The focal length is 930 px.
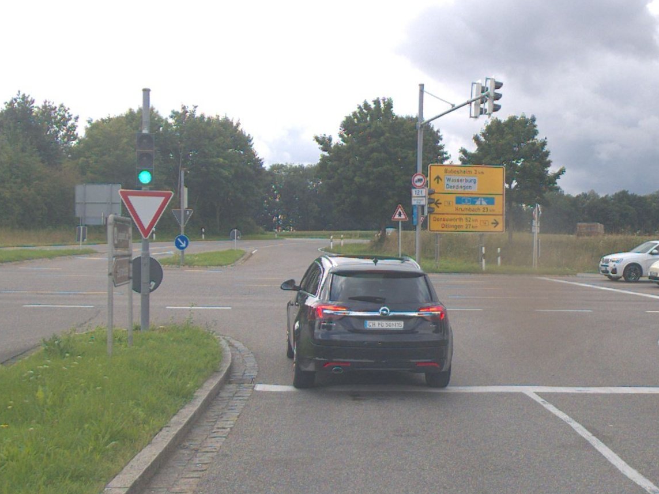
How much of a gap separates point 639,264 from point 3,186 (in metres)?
45.4

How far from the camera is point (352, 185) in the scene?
6871cm

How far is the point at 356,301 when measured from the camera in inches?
390

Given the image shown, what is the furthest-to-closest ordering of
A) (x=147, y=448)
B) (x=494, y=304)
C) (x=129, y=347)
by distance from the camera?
(x=494, y=304)
(x=129, y=347)
(x=147, y=448)

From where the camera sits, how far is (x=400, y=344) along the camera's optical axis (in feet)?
32.1

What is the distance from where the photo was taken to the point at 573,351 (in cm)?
1449

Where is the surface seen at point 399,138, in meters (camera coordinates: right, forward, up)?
(5.32, 70.84, 7.93)

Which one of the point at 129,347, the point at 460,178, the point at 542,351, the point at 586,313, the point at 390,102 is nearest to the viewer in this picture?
the point at 129,347

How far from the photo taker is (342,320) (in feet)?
32.4

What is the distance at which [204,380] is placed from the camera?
994 centimetres

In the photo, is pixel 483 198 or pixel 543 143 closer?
pixel 483 198

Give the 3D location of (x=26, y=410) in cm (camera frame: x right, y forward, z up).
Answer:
(-242, 775, -125)

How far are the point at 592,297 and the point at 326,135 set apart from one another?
4651cm

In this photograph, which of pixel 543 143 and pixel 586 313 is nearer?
pixel 586 313

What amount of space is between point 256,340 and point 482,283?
18129 mm

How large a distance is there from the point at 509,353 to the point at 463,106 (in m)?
20.3

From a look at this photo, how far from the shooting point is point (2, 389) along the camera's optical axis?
8476mm

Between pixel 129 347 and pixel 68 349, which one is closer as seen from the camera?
pixel 68 349

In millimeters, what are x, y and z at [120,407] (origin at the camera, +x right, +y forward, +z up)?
(-1737, 7958, -1277)

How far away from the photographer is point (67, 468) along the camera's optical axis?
19.6ft

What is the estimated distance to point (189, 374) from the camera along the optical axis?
10.1 m

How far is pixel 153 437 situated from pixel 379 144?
62.2m

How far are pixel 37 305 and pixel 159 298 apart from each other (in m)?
3.27
